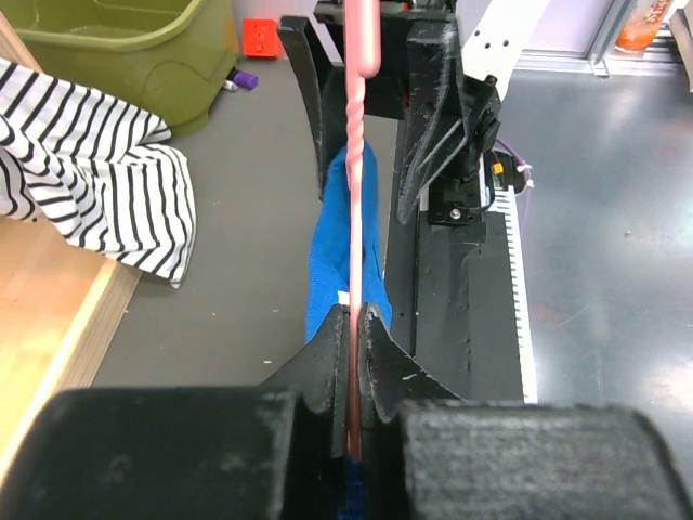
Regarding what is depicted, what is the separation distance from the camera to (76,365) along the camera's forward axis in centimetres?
42.6

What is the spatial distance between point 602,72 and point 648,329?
490mm

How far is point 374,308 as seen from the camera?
5.52 inches

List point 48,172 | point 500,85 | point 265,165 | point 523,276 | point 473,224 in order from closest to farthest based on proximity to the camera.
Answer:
point 48,172
point 500,85
point 523,276
point 473,224
point 265,165

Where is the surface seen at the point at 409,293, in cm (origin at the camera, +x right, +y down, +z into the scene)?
(7.1, 4.0, 51.8)

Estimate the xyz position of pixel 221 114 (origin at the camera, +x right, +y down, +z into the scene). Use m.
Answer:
(-0.213, -0.238, 0.686)

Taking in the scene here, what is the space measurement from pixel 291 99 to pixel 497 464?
740 mm

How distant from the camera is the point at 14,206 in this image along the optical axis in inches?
15.30

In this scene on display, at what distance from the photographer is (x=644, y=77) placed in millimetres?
717

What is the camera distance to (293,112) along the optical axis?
0.688 m

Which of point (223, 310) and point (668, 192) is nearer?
point (223, 310)

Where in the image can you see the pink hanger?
(356, 184)

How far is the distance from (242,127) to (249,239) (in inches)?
8.76

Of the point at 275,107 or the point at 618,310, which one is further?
the point at 275,107

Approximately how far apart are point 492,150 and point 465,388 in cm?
36.4

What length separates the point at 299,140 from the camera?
0.651 m

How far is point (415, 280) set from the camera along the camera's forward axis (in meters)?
0.523

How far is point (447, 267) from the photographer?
0.523 m
